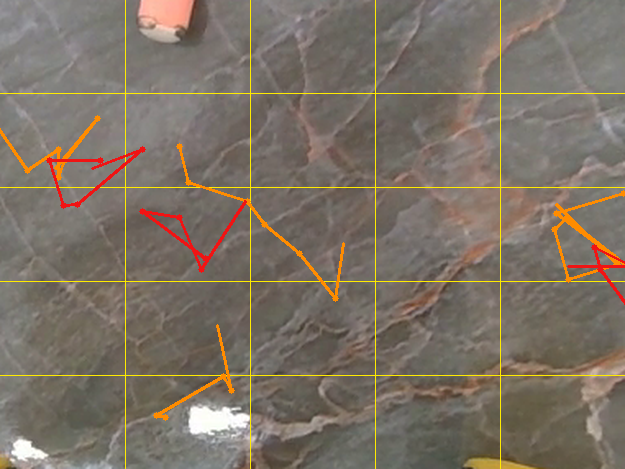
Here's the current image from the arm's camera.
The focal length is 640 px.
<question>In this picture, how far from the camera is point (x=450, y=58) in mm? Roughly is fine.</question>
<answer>81 millimeters.</answer>
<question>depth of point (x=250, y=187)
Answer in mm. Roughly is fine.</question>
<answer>85 millimeters.</answer>
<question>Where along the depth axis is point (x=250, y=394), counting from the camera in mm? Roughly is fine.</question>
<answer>92 millimeters.</answer>
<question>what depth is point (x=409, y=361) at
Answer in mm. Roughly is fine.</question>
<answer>90 millimeters.</answer>
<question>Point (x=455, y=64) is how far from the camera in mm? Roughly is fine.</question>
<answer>81 millimeters.</answer>
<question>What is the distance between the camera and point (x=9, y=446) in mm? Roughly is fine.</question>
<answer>97 millimeters.</answer>
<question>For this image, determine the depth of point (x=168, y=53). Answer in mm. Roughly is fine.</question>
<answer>82 millimeters.</answer>
